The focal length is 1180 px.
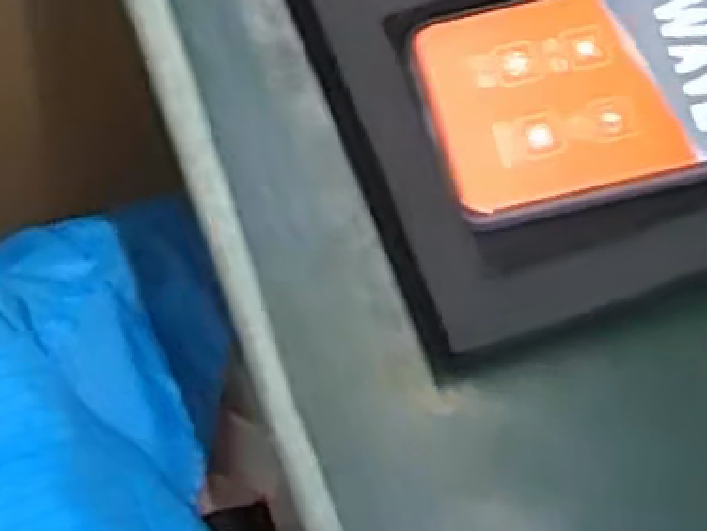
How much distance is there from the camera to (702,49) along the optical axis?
0.42 metres

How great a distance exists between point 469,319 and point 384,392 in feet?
0.14

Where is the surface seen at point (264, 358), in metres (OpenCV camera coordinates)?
(-0.031, 0.032, 0.405)

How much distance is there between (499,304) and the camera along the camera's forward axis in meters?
0.38

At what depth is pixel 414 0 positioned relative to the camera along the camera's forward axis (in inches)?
16.30

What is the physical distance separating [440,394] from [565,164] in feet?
0.29

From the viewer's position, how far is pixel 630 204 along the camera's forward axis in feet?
1.32

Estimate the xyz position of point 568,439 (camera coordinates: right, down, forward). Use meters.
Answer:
(0.071, 0.057, 0.398)

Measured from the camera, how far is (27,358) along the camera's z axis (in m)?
0.31

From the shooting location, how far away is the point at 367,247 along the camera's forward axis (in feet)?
1.37

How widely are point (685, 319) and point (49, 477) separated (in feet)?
0.75

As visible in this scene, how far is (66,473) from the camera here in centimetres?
29.4

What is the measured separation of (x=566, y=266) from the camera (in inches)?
15.26

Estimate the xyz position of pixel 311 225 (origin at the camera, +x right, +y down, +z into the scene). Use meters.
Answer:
(-0.015, -0.015, 0.423)

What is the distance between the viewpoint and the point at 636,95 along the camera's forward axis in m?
0.41
